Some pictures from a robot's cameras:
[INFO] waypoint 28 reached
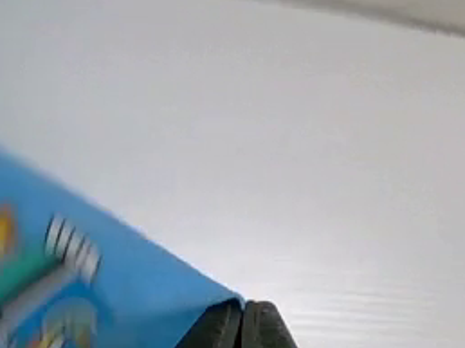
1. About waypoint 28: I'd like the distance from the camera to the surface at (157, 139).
33.0 cm.
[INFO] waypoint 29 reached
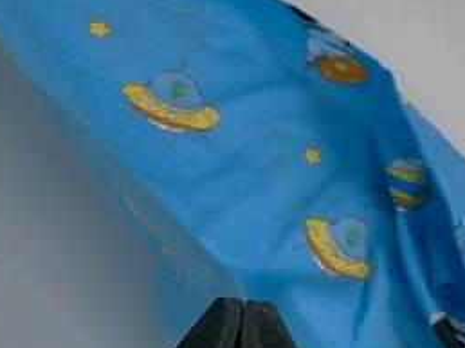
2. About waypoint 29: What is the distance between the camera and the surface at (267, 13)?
45.1 cm.
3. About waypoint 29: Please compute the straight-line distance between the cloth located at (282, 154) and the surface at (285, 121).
2.2 cm.
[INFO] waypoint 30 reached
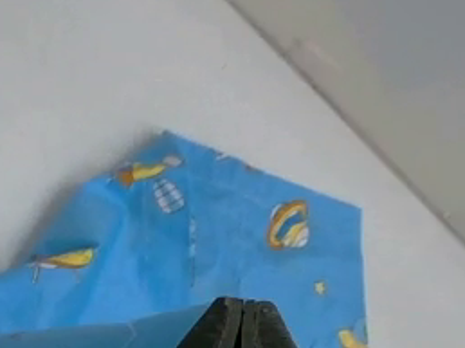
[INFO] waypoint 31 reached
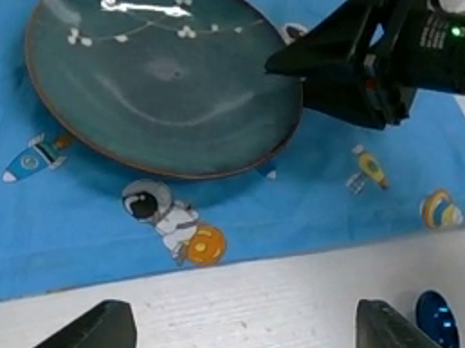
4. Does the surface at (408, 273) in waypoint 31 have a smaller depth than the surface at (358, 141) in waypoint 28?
No.
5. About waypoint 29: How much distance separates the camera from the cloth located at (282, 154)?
43.5 cm.
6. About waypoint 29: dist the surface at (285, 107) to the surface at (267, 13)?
6.0 cm.
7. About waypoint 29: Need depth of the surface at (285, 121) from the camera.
44.4 cm.
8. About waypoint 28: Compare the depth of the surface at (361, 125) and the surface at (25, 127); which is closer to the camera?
The surface at (25, 127).
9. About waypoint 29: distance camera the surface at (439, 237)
43.1 cm.
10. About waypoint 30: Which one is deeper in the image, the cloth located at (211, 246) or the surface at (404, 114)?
The surface at (404, 114).
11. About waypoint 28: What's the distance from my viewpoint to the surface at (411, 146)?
38.2 cm.
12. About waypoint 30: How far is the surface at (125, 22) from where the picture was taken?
51.8 cm.
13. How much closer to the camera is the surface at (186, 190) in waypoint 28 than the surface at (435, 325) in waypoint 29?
8.9 cm.
